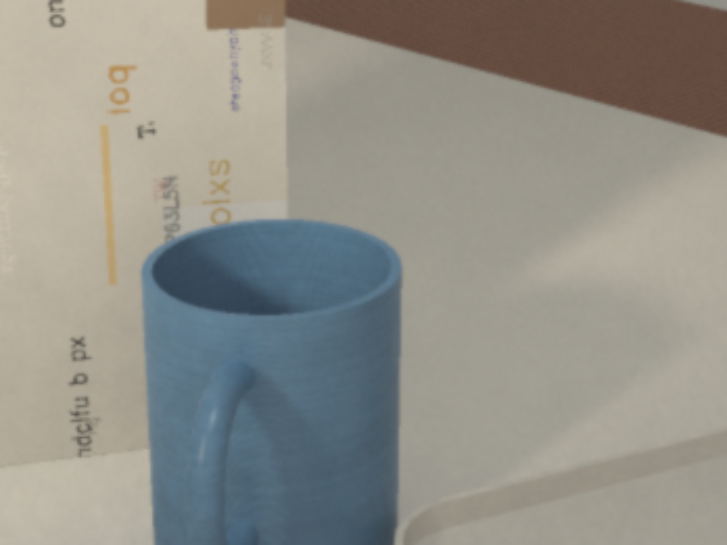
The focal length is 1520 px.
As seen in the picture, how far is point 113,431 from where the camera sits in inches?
21.39

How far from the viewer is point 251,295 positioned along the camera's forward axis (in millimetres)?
504

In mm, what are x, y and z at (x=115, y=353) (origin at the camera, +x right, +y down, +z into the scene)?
(-82, 27, 532)

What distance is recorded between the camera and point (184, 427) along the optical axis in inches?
17.77

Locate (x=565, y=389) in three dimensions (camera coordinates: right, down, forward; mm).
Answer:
(78, 45, 586)

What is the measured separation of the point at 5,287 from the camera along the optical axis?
20.26 inches

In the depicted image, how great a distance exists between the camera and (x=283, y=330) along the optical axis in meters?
0.43

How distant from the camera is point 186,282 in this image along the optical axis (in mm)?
489

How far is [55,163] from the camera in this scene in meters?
0.50

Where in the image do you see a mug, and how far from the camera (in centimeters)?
(289, 406), 44.0 centimeters

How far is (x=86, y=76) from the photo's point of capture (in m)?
0.49
